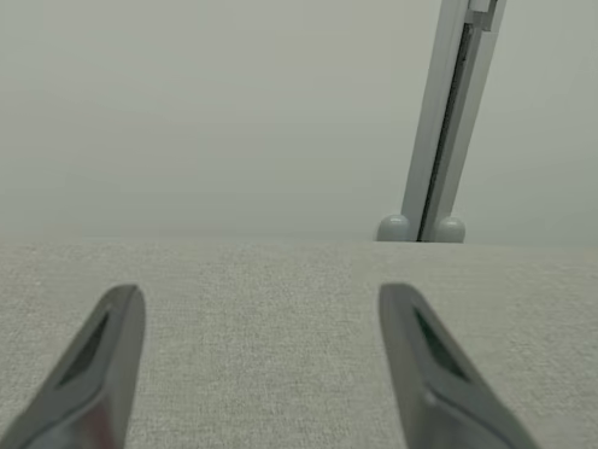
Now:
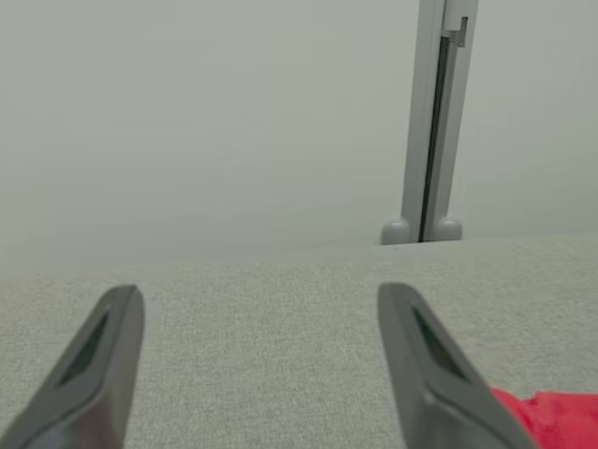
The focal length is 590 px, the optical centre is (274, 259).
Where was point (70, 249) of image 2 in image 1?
[36, 215]
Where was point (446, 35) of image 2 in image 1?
[471, 19]
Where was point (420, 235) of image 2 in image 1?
[418, 234]
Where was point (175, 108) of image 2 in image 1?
[165, 68]
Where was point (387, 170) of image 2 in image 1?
[391, 161]
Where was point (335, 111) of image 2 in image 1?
[341, 90]
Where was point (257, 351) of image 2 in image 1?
[229, 358]
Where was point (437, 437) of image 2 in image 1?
on the gripper
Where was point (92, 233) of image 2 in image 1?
[61, 200]
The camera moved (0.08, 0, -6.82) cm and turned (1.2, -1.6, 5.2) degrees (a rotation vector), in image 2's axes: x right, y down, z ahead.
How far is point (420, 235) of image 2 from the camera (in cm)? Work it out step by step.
Same point in image 1: (418, 234)
Lens distortion: small
Corrected for the turn = (418, 234) rotated by (-1.2, 1.6, -5.2) degrees = (433, 232)
Shift in x = 433 - 420 = 13 px
Pixels from centre = 433 - 274 = 159 px
Depth = (focal length * move right - pixels from centre * move ahead) / shift = (590 * 0.08 - 159 * (-6.82)) / 13 = (47.2 - (-1084.38)) / 13 = 1131.58 / 13 = 87.0 cm
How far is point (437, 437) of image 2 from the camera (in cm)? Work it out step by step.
Same point in image 1: it moves with the camera, so can't triangulate
Estimated depth ~ 8.0 cm
